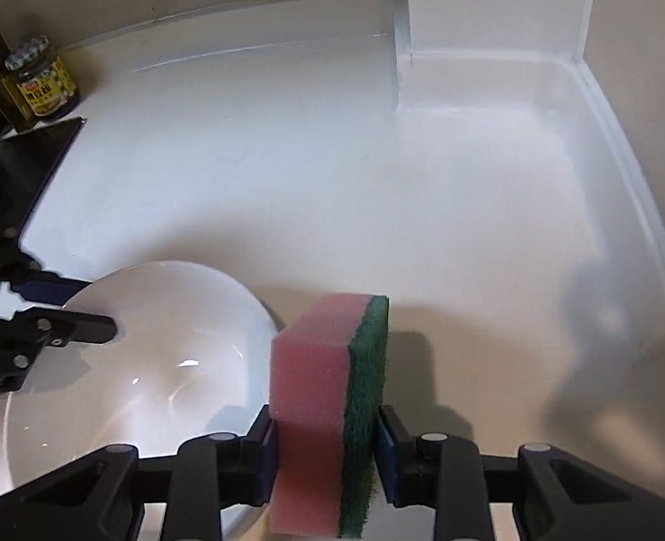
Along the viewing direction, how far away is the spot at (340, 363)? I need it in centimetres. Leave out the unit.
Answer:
11.6
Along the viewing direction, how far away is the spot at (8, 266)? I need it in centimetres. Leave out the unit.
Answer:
22.3
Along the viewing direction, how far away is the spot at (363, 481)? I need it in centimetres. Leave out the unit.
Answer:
12.4
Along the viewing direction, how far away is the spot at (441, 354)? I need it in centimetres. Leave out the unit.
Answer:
26.2
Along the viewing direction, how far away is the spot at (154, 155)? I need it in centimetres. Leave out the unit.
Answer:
41.9
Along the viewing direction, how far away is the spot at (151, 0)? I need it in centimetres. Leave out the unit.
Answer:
44.7
